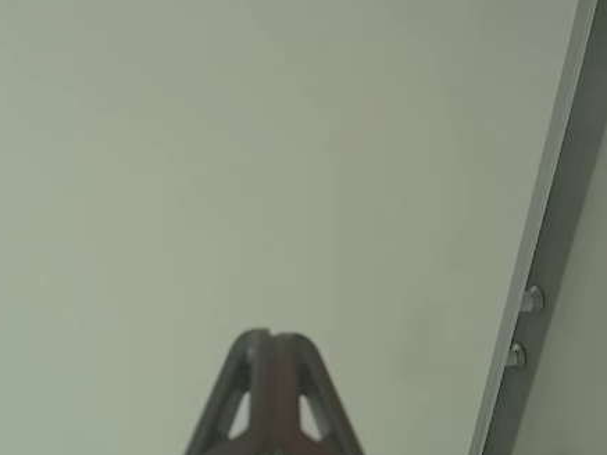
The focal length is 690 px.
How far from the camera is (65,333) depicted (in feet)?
2.447

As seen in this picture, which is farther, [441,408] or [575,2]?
[441,408]

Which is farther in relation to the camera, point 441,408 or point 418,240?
point 441,408

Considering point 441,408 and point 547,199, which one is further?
point 441,408

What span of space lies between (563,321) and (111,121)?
1.931 ft

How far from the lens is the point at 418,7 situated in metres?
0.681

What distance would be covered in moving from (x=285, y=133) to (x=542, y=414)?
0.518 m

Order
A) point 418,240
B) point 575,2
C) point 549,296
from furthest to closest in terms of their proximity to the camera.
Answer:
1. point 549,296
2. point 418,240
3. point 575,2

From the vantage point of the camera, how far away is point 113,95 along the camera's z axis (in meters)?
0.661

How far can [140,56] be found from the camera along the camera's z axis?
65.4cm

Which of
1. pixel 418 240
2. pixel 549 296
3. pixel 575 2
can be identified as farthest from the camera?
pixel 549 296

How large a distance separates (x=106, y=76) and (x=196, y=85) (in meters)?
0.086

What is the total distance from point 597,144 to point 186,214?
46.5 cm

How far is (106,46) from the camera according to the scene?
0.643m

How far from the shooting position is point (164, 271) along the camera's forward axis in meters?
0.745

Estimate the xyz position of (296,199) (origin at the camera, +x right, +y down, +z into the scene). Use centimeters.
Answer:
(-0.8, -2.9, 74.0)

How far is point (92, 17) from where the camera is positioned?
2.072 feet

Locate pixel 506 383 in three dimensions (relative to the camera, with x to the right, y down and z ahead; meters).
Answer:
(0.293, 0.227, 0.997)

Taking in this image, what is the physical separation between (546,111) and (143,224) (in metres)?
0.438

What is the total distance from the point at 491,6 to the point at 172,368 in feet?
1.691

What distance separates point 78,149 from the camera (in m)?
0.675

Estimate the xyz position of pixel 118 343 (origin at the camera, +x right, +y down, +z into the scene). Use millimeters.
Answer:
(-213, 134, 767)

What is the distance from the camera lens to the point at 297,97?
696mm
